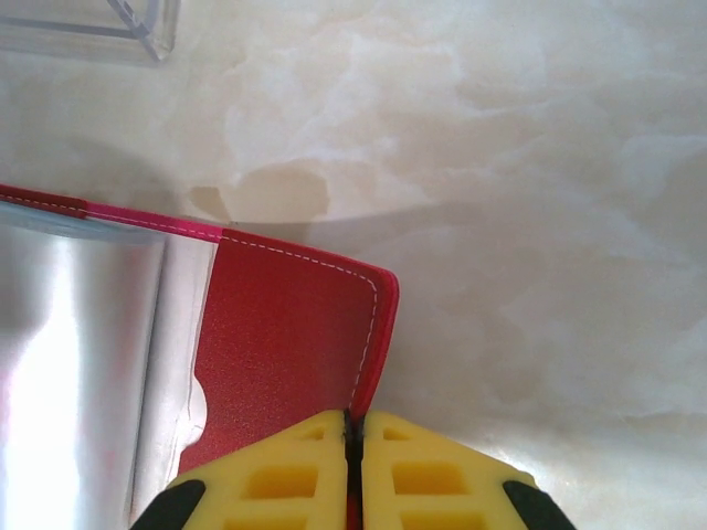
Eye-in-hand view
What is the direct line distance between the open card holder at pixel (288, 343) and the point at (441, 294) in cm? A rough figure will do. Best guess: 4 cm.
Estimate the distance that separates the point at (135, 451) and the point at (542, 424). I need it in cm. A rough figure will do. Roughly 11 cm.
How far is the point at (392, 142) away from the point at (542, 87) in cm? A rough figure will do. About 4 cm.
Tell me how far into the scene the point at (135, 451) sits, measured from the camera. I need it in cm. A rough figure will do. Roughly 12 cm from the viewpoint.
Would you say the open card holder at pixel (288, 343) lies more than 27 cm from where the camera is? Yes or no? no
distance camera the point at (542, 87)
I need it in cm. A rough figure will do. Around 10 cm.
